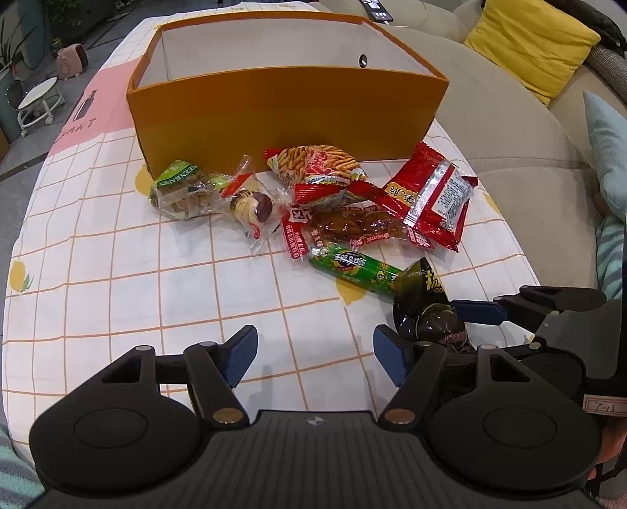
From where the picture was taken, the surface at (299,370) is about 0.200 meters away.
In this image, the depth of the surface at (535,287) is roughly 0.184 meters.
Measured from the camera, the surface at (491,200) is 0.324 meters away.
The surface at (142,232) and the surface at (396,141) differ in depth, and the closer of them is the surface at (142,232).
Looking through the camera, the surface at (81,212) is about 0.231 meters away.
The surface at (559,340) sits 0.117 meters from the camera.
Between the surface at (535,287) and the surface at (299,370), the distance is 0.195 meters.
